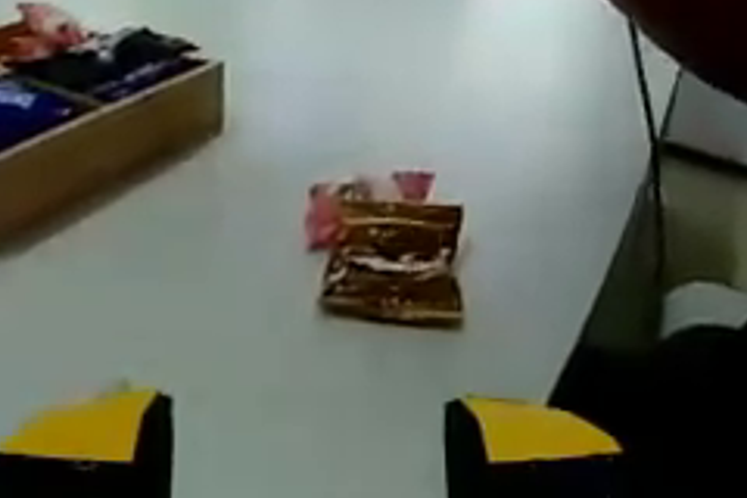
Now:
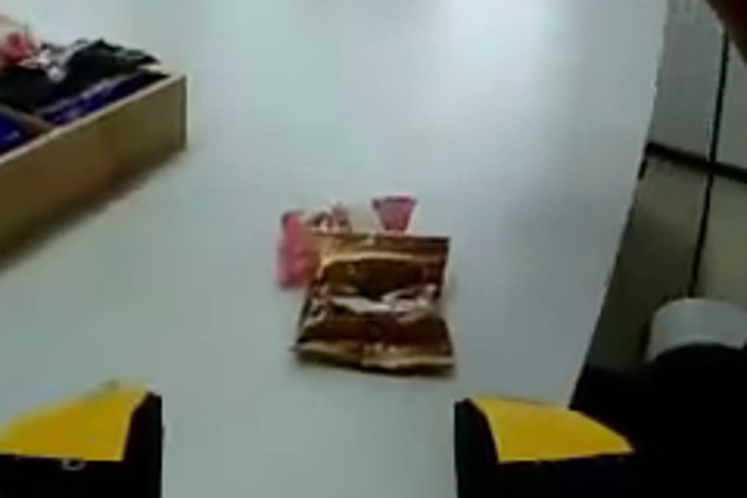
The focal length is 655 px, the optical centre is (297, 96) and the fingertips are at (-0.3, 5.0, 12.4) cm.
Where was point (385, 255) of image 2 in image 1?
[403, 221]
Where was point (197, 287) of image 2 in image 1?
[232, 250]
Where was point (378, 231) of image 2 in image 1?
[397, 201]
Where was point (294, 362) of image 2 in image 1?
[319, 315]
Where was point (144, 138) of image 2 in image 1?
[185, 116]
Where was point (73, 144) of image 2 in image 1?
[120, 120]
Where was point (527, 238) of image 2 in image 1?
[536, 213]
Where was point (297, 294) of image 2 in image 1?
[322, 255]
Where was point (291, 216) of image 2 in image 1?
[318, 188]
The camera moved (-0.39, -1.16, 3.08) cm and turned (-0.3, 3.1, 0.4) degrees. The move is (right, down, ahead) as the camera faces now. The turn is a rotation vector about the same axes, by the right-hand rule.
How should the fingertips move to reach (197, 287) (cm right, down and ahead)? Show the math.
Match in image 1: (232, 250)
Lens distortion: too large to triangulate
Depth by eye ~ 27.7 cm
Right of the camera ~ -4.4 cm
Down from the camera ~ 8.4 cm
From the fingertips = (right, down, depth) - fingertips = (-4.4, 8.4, 27.7) - (-0.3, 5.0, 12.4) = (-4.1, 3.4, 15.3) cm
Between the fingers? no
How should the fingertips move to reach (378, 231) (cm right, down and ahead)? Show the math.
Match in image 1: (397, 201)
Lens distortion: small
With the camera's turn undone = (397, 201) rotated by (0.3, -3.1, -0.4) degrees = (362, 196)
Disparity in y = 196 - 231 = -35 px
Pixels from centre = 196 - 96 = 100 px
Depth = (focal length * move down - pixels from centre * move ahead) / disparity = (655 * (-1.16) - 100 * 3.08) / (-35) = (-759.8 - 308) / (-35) = -1067.8 / (-35) = 30.5 cm
Right of the camera ~ 3.8 cm
Down from the camera ~ 6.5 cm
From the fingertips = (right, down, depth) - fingertips = (3.8, 6.5, 30.5) - (-0.3, 5.0, 12.4) = (4.1, 1.5, 18.1) cm
Between the fingers? no
